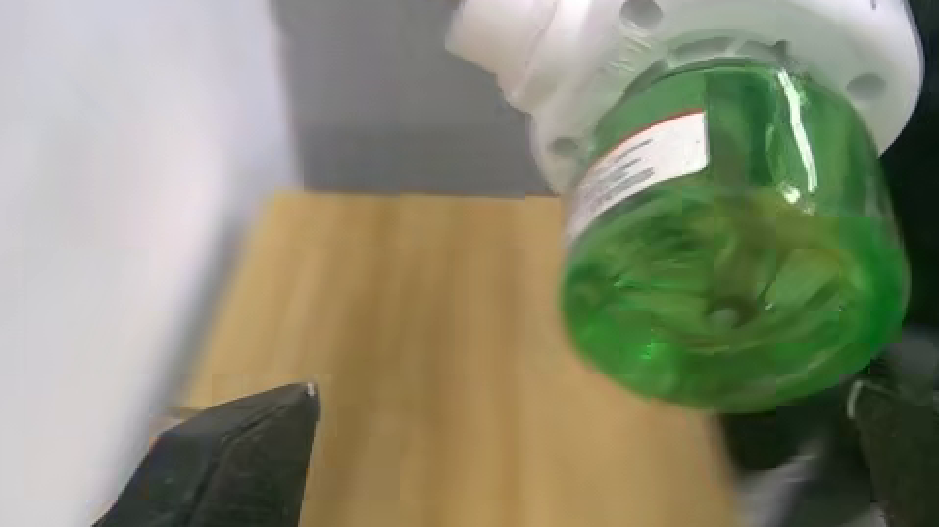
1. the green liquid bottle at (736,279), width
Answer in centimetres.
4.4 cm
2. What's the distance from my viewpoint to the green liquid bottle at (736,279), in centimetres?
10.7 cm
